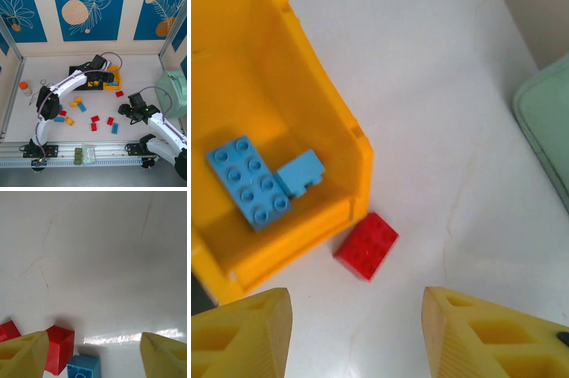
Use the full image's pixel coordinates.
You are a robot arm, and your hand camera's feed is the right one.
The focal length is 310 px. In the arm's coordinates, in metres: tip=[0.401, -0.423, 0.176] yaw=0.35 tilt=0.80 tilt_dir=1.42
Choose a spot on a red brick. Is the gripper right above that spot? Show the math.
Red brick: pixel (366, 244)
Where the gripper would land: (274, 282)
Error right in the picture ~ 0.074 m
Error up in the picture ~ 0.026 m
Picture right, in the arm's axes = (cos(yaw), sin(yaw)) = (cos(0.35), sin(0.35)) = (0.939, 0.343)
Picture up, in the arm's axes = (-sin(yaw), cos(yaw)) = (-0.343, 0.939)
Move = error right * picture right + error up * picture up = 0.074 * (0.939, 0.343) + 0.026 * (-0.343, 0.939) = (0.061, 0.050) m
Goal = tip + move = (0.401, -0.423) + (0.061, 0.050) = (0.462, -0.373) m
Length of the move = sqrt(0.061**2 + 0.050**2) = 0.079 m
Lined up (within 0.02 m)? 0.079 >= 0.02, so no
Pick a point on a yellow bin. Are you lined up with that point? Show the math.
Yellow bin: pixel (327, 117)
Where the gripper would land: (274, 282)
Error right in the picture ~ 0.023 m
Error up in the picture ~ 0.106 m
Picture right, in the arm's axes = (cos(yaw), sin(yaw)) = (cos(0.35), sin(0.35)) = (0.939, 0.343)
Picture up, in the arm's axes = (-sin(yaw), cos(yaw)) = (-0.343, 0.939)
Move = error right * picture right + error up * picture up = 0.023 * (0.939, 0.343) + 0.106 * (-0.343, 0.939) = (-0.015, 0.107) m
Goal = tip + move = (0.401, -0.423) + (-0.015, 0.107) = (0.386, -0.316) m
Length of the move = sqrt((-0.015)**2 + 0.107**2) = 0.108 m
Lined up (within 0.02 m)? 0.108 >= 0.02, so no
